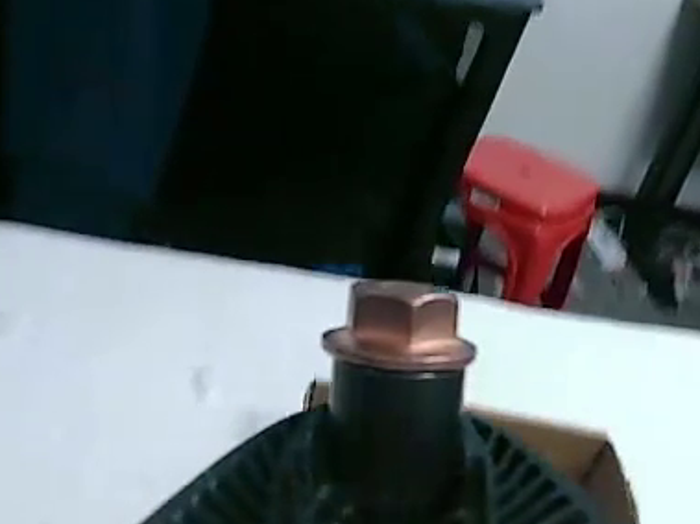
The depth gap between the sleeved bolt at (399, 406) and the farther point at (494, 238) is 1481 mm.
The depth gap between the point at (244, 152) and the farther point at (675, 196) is 1675 mm.
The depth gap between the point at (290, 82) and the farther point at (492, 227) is 909 mm.
